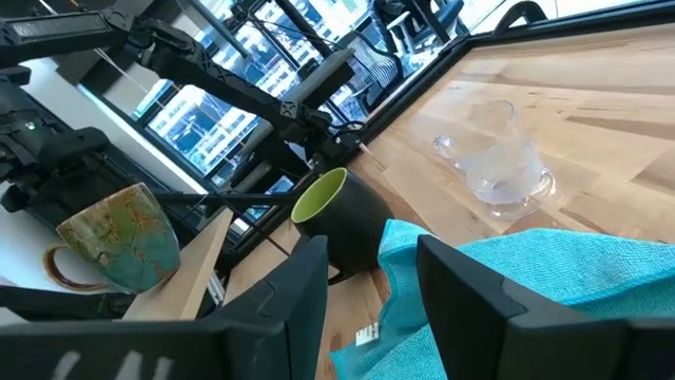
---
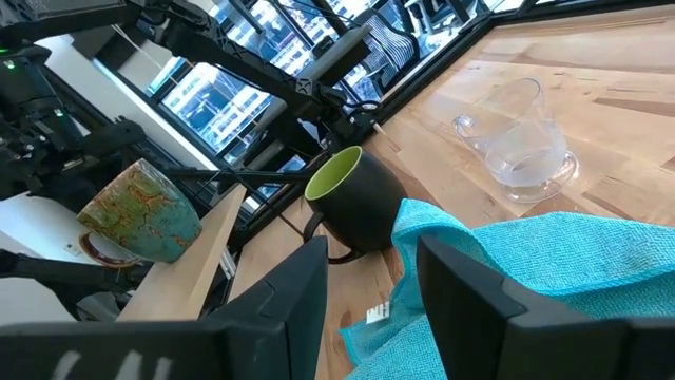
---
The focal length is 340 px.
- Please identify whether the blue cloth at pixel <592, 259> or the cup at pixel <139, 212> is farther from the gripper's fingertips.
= cup
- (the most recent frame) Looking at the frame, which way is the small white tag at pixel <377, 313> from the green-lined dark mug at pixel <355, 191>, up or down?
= down
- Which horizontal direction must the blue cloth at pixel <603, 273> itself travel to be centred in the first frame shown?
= left
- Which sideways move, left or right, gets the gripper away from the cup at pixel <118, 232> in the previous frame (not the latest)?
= right
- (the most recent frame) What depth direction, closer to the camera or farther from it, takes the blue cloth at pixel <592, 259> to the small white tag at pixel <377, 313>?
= farther
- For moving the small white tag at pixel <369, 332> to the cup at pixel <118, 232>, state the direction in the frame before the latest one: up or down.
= up
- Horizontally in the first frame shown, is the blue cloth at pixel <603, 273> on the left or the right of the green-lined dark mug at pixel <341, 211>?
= right
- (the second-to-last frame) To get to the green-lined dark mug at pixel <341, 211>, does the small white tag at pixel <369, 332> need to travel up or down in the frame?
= up
